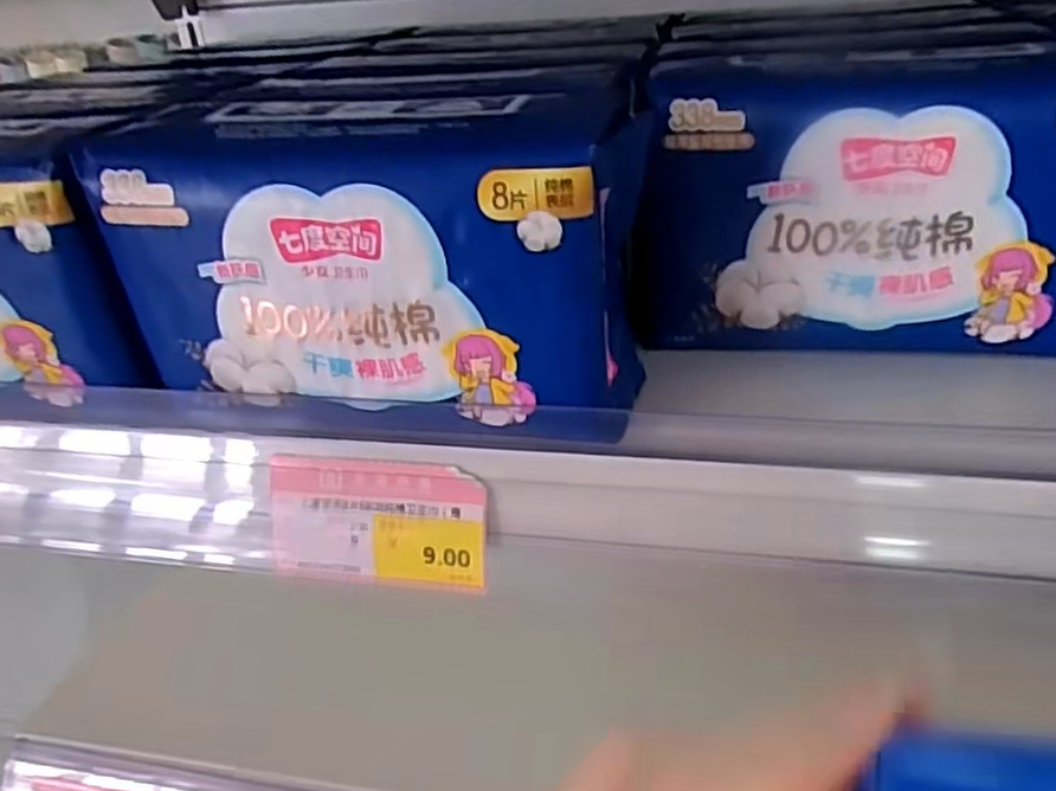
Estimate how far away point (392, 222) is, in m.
0.207
